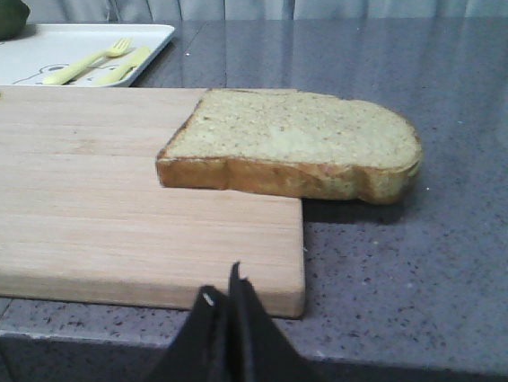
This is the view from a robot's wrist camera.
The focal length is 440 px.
Q: Is it a move to the right to line the TCP up with the bread? Write 1 for yes and 0 for no.
A: 1
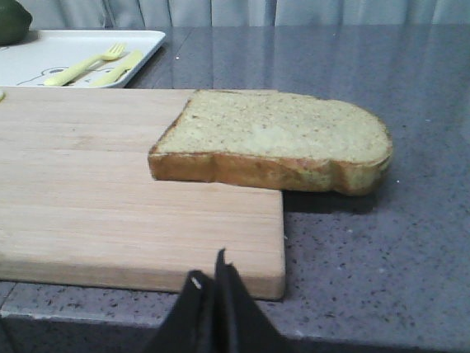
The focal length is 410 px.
Q: Is it a move to the right to line the TCP up with the wooden cutting board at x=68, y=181? Write 1 for yes and 0 for no.
A: 0
